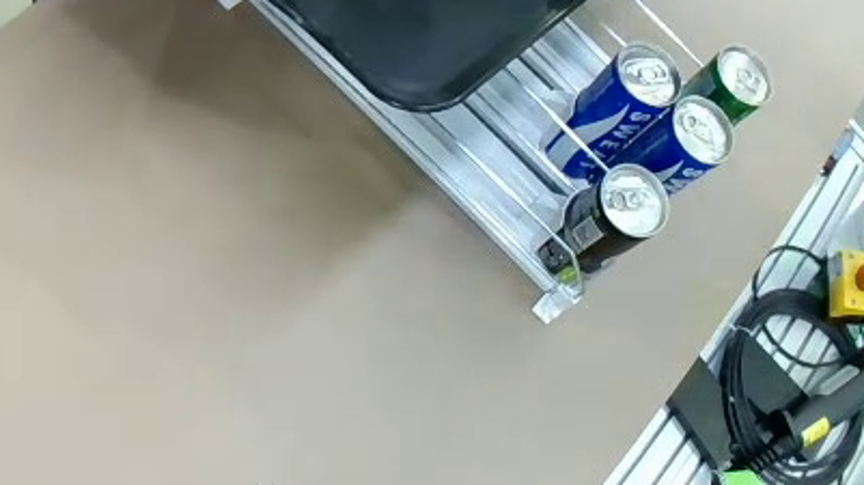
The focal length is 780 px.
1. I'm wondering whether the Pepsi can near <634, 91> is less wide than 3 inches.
yes
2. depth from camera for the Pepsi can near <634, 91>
20.0 inches
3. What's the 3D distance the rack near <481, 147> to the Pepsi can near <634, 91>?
5.8 inches
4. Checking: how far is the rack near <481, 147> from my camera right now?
24.3 inches
